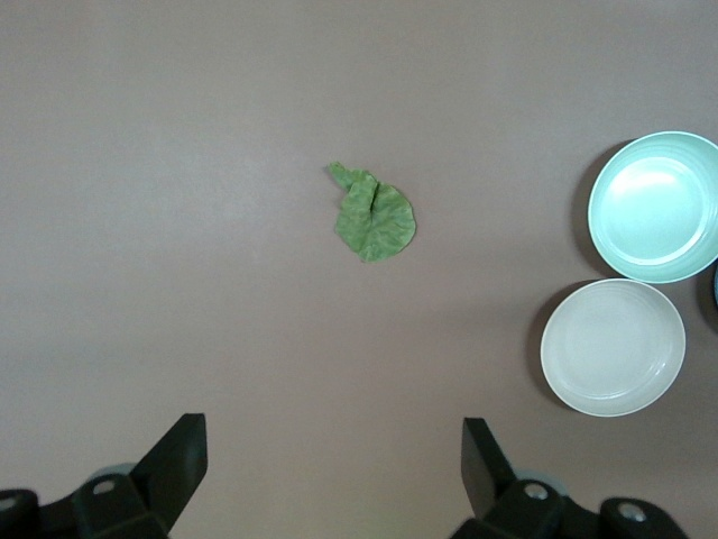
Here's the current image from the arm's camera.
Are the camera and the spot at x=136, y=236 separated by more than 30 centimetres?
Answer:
yes
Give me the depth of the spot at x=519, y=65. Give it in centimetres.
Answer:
It's about 56.9 centimetres away.
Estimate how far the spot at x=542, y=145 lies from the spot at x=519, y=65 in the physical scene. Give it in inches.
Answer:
Roughly 4.2 inches.
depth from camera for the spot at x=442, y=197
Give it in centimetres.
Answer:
59.5 centimetres, roughly.
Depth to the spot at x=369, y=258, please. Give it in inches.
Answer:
I'd estimate 23.9 inches.
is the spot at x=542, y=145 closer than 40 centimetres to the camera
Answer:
no
